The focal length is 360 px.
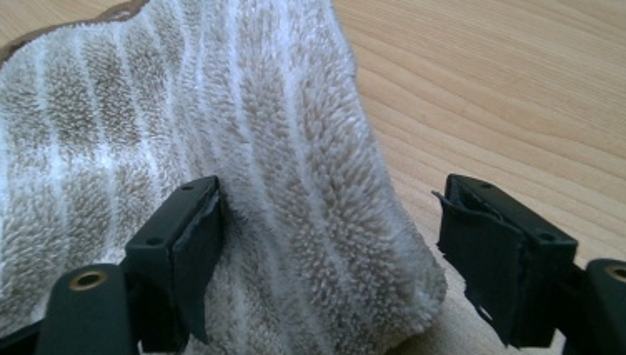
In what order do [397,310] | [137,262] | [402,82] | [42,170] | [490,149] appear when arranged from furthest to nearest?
[402,82] > [490,149] > [42,170] > [397,310] > [137,262]

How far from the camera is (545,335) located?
0.068 m

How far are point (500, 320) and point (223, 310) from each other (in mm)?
62

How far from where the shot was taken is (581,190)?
13.5 centimetres

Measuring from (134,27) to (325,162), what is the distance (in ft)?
0.301

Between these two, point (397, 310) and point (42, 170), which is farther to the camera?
point (42, 170)

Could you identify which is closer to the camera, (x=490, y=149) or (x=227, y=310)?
(x=227, y=310)

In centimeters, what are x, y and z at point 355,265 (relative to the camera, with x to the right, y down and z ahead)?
(1.0, 2.1, 8.5)

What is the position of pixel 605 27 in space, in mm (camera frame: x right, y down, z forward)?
(154, -79, 194)

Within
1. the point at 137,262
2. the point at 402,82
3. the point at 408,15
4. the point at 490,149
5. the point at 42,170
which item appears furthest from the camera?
the point at 408,15

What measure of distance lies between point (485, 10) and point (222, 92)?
0.174m

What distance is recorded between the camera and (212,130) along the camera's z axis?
104 mm

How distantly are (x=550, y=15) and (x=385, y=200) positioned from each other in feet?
0.616

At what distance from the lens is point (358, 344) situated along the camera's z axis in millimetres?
90

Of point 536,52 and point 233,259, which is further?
point 536,52

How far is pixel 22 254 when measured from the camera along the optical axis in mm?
93

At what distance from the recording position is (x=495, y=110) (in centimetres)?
15.8

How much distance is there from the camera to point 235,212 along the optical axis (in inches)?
3.45

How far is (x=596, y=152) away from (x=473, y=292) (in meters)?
0.105

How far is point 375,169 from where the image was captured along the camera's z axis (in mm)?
86

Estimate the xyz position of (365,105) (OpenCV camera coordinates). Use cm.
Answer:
(2.3, -3.1, 16.0)

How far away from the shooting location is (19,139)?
0.110m

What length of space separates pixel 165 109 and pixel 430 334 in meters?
0.113
